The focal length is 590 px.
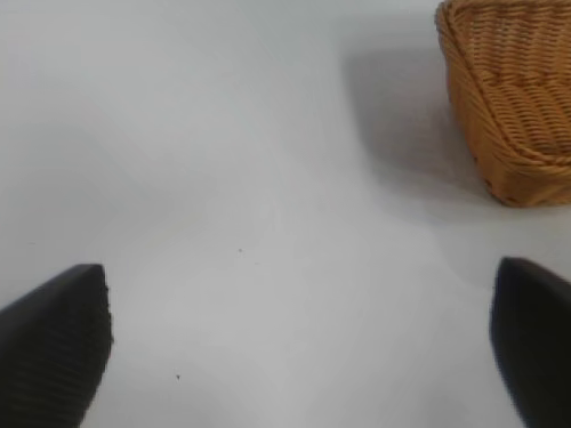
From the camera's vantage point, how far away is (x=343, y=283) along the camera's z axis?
17.01 inches

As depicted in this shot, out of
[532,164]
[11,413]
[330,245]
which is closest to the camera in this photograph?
[11,413]

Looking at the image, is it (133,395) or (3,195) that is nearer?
(133,395)

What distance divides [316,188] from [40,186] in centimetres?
21.6

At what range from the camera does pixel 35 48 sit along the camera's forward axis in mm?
556

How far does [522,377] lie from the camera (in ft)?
0.367

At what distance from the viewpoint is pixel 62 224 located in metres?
0.452

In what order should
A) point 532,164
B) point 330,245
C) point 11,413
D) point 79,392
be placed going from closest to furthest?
1. point 11,413
2. point 79,392
3. point 532,164
4. point 330,245

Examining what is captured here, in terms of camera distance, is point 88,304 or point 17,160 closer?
point 88,304

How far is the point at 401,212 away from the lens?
467mm

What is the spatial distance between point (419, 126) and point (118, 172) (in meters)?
0.259

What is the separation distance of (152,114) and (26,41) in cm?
15.5

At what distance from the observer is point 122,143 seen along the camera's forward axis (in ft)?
1.626

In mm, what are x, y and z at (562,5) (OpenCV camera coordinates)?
(237, -179, 492)

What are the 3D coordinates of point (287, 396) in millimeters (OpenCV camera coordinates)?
(1, 117, 390)

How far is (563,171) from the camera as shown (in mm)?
375

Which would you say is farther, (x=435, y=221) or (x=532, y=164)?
(x=435, y=221)

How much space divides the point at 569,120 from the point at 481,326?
21.9 cm

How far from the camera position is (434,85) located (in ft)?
1.787

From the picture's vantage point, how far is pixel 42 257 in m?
0.437

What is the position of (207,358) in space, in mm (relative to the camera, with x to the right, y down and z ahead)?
(-52, 96, 401)

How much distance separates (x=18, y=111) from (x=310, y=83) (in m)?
0.253

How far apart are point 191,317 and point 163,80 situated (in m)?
0.233
